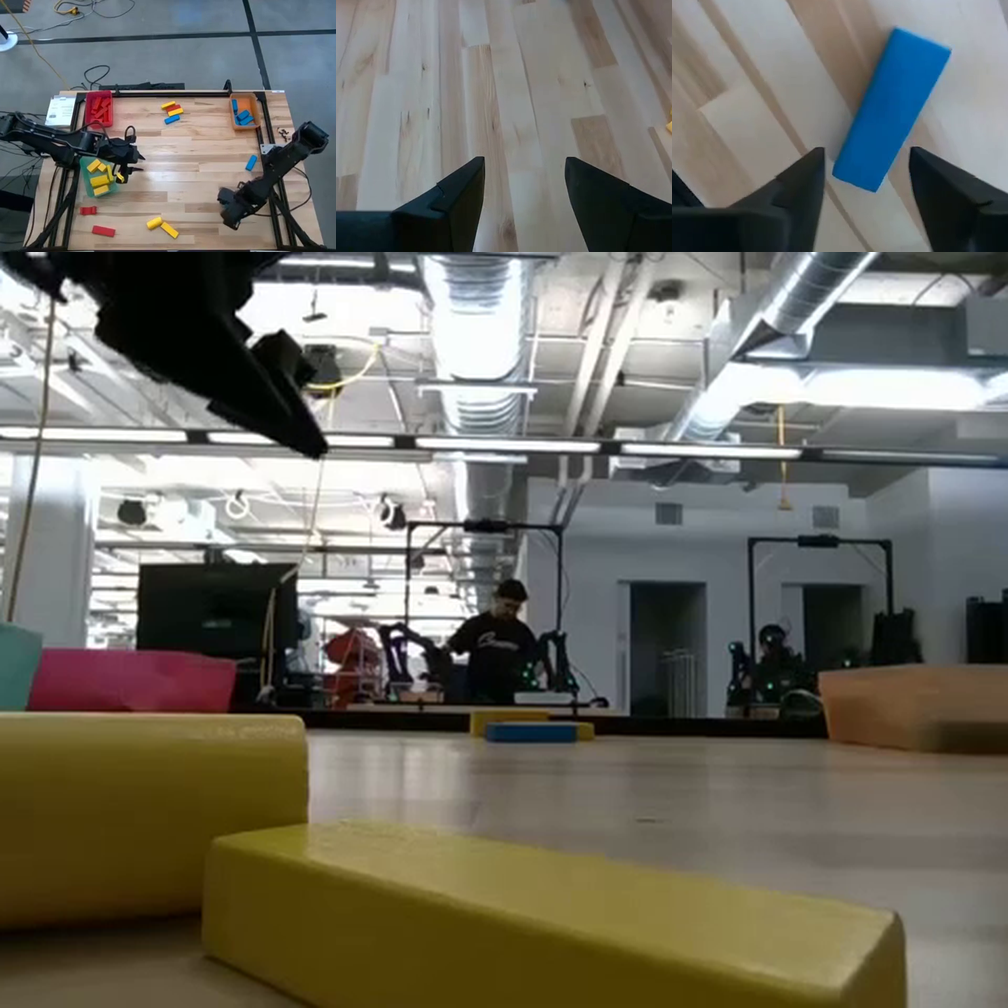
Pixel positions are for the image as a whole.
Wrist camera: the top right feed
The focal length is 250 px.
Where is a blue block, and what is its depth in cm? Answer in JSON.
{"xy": [892, 108], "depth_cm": 12.7}
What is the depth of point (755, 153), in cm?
16.5
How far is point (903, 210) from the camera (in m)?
0.165
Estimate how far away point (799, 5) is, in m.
0.126
